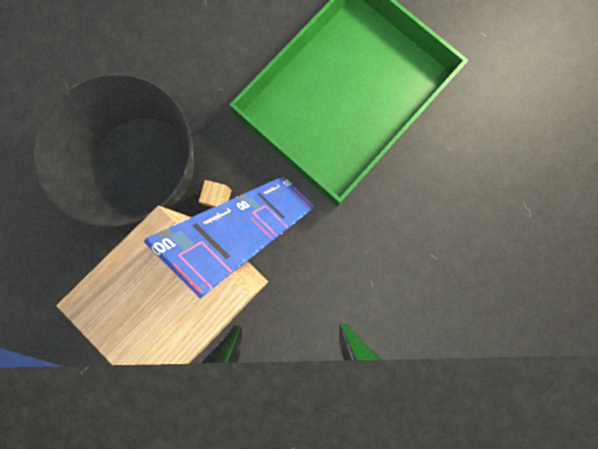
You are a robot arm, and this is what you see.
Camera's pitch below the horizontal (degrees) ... 84°
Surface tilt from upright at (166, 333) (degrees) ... 90°
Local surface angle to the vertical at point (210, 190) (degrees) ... 90°
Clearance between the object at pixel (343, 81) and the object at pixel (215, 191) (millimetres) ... 74 mm
